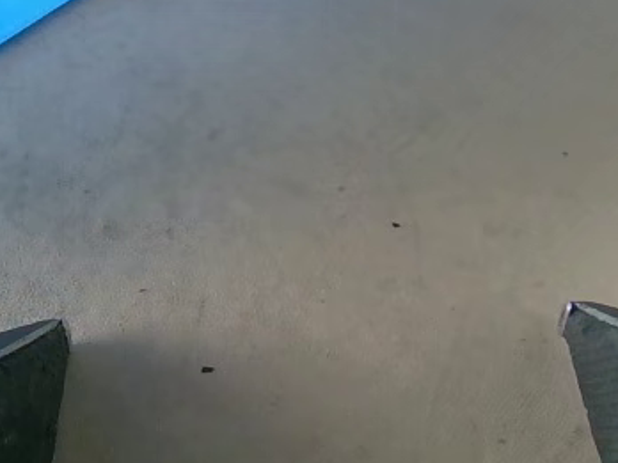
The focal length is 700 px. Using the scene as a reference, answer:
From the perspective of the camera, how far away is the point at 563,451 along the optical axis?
0.100 metres

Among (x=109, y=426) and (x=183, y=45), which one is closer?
(x=109, y=426)

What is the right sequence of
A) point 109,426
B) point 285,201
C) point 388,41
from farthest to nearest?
point 388,41 > point 285,201 > point 109,426

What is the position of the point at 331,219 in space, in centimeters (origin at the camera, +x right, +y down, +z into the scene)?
(0.3, -0.2, 11.6)

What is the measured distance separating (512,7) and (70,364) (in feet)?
0.372

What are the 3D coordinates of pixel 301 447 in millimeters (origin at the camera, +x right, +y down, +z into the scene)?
(-1, 30, 95)

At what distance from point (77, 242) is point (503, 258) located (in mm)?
68

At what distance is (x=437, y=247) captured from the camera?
118 mm

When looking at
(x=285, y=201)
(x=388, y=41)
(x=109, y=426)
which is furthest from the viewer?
(x=388, y=41)

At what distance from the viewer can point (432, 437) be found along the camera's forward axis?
0.099 m

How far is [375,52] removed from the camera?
142 mm

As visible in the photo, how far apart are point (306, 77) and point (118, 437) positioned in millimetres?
76

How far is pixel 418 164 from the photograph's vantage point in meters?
0.127

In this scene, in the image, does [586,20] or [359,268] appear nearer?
[359,268]

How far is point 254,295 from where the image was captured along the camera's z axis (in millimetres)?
107

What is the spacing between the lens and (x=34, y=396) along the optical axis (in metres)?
0.084

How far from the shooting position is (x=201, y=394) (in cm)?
10.0

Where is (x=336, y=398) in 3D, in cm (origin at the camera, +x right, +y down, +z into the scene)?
(0.4, 2.4, 10.1)

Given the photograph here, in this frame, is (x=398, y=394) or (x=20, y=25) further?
(x=20, y=25)

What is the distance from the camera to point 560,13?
0.502 ft

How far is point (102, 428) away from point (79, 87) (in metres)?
0.062

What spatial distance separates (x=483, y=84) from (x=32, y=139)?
8.3cm
